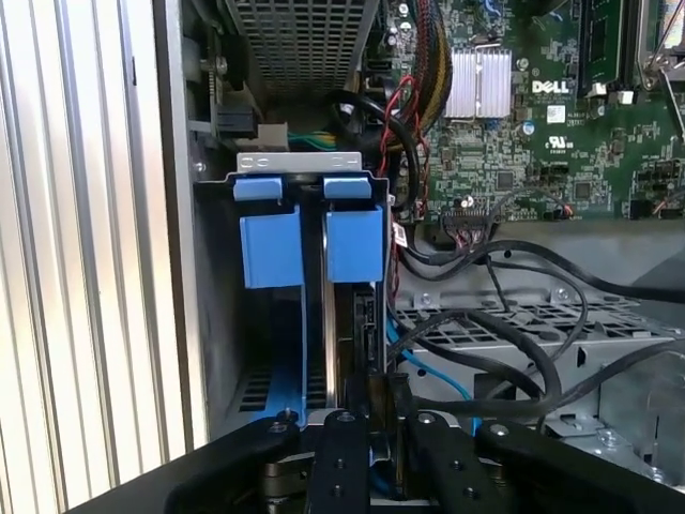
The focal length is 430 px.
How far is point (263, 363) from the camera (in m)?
0.266
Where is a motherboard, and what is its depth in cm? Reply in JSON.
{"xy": [534, 160], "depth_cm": 29.6}
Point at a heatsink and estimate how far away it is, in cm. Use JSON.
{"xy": [478, 82], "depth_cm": 28.0}
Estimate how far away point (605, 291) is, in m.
0.293
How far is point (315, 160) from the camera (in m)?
0.150
